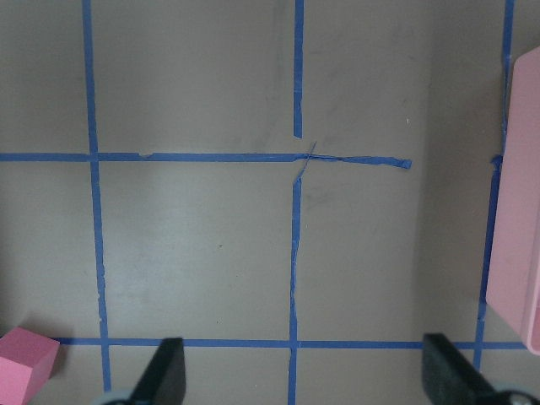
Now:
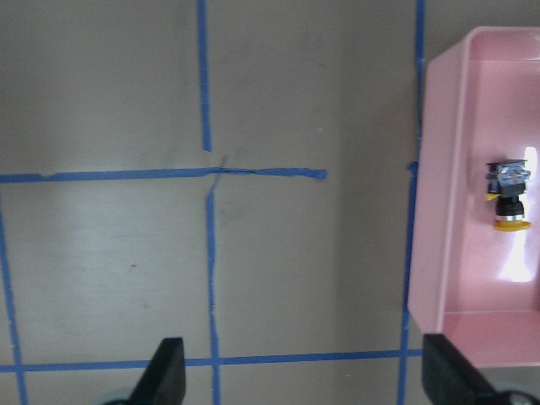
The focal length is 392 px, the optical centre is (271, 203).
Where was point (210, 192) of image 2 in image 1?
[298, 178]
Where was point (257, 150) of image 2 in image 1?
[346, 138]
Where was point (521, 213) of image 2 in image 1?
out of view
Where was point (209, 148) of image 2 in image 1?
[300, 135]
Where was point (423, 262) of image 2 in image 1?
[509, 251]
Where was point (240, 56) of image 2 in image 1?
[335, 48]
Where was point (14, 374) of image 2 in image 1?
[100, 347]
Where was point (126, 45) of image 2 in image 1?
[229, 36]
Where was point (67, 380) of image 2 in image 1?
[148, 355]
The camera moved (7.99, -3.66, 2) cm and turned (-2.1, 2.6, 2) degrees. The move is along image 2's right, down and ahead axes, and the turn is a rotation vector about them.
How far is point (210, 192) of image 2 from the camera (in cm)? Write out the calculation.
In image 1: (298, 178)
Lens distortion: small
Without the rotation = (298, 178) rotated by (2.1, -2.6, -2) degrees = (279, 163)
Parallax in x = 279 - 210 = 69 px
Pixels from centre = 279 - 271 = 8 px
Depth = (focal length × move right - pixels from centre × move ahead) / parallax = (392 × 7.99 - 8 × 2) / 69 = (3132.08 - 16) / 69 = 3116.08 / 69 = 45.2 cm
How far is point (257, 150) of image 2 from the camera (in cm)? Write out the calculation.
In image 1: (346, 138)
Lens distortion: small
Without the rotation = (346, 138) rotated by (2.1, -2.6, -2) degrees = (326, 121)
Parallax in x = 326 - 257 = 69 px
Pixels from centre = 326 - 271 = 55 px
Depth = (focal length × move right - pixels from centre × move ahead) / parallax = (392 × 7.99 - 55 × 2) / 69 = (3132.08 - 110) / 69 = 3022.08 / 69 = 43.8 cm
